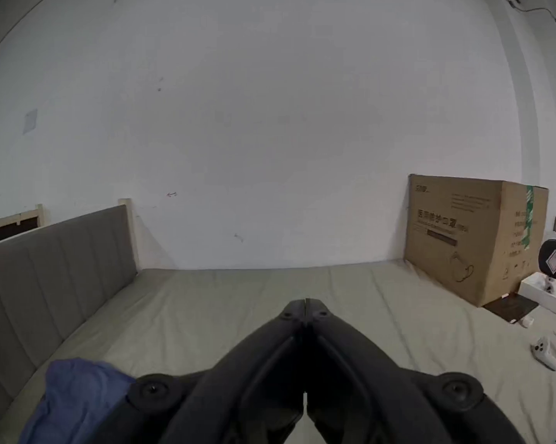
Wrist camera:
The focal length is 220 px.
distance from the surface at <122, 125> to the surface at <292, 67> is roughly 940 mm
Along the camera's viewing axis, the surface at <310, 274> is 1015 mm out.
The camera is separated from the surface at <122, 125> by 925 mm.
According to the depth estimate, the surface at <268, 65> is 909 mm from the camera.
